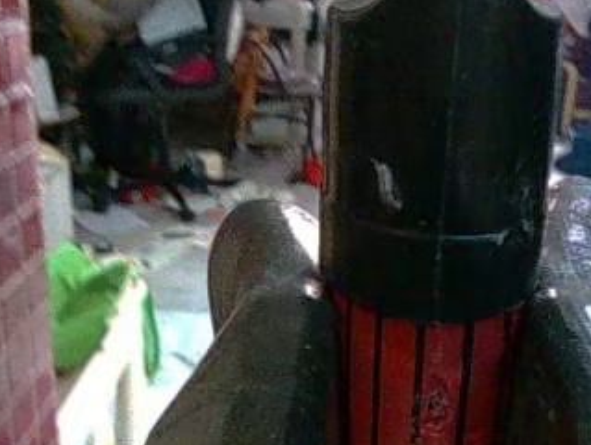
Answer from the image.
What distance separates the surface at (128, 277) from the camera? 1.150 metres.
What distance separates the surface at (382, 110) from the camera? 0.066 metres.
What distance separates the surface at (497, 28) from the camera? 0.063 metres.
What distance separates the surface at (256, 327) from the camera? 0.074 metres.
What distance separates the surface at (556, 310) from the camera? 0.070 metres.
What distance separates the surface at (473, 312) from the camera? 0.071 metres.
